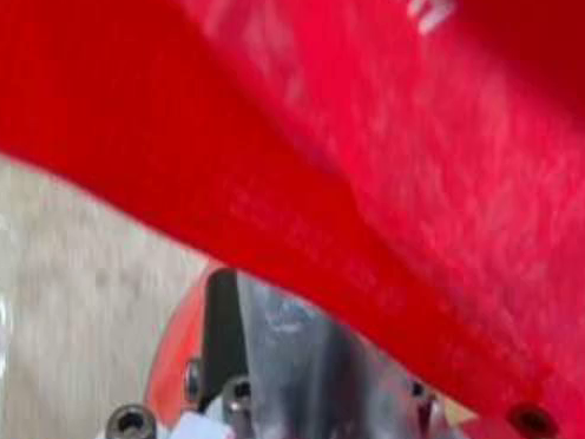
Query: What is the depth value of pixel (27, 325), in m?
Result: 0.436 meters
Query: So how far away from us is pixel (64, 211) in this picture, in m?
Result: 0.497 meters
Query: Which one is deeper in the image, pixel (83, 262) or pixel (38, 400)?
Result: pixel (83, 262)
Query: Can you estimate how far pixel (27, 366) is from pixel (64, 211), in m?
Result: 0.118 meters
